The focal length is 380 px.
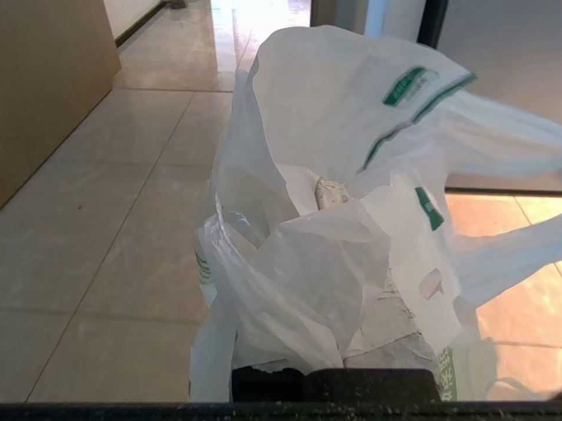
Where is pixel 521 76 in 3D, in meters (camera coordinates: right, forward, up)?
(0.652, 1.022, 0.365)

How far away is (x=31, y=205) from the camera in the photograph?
3.931 feet

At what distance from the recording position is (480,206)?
48.73 inches

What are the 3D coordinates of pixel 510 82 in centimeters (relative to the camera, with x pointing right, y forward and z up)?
(63.1, 103.4, 35.1)

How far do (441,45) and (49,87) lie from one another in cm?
133.5

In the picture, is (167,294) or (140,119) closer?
(167,294)

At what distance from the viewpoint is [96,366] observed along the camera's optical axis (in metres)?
0.810

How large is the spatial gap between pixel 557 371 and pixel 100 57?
2.001 m

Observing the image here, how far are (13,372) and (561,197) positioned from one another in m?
1.649

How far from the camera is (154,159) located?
1402 millimetres

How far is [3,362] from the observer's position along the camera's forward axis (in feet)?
2.663

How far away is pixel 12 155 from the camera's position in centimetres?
121.2

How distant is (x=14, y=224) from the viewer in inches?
44.57

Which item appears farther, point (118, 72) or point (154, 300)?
point (118, 72)

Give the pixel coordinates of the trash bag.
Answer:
(325,147)

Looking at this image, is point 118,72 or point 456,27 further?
point 118,72

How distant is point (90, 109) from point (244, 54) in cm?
96.3

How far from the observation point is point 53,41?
1.390 meters
